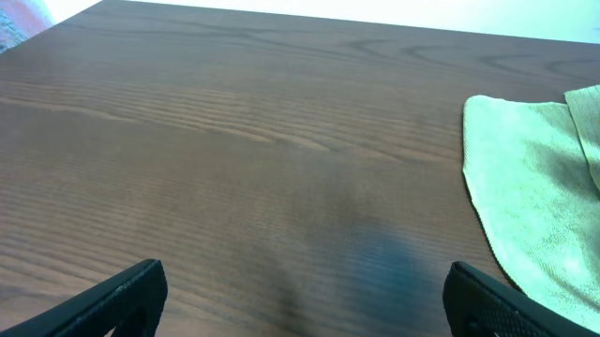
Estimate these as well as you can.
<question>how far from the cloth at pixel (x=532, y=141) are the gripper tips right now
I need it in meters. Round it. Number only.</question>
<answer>0.35</answer>
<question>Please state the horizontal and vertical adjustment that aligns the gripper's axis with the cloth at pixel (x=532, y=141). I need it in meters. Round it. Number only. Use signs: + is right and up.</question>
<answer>(0.25, -0.05)</answer>
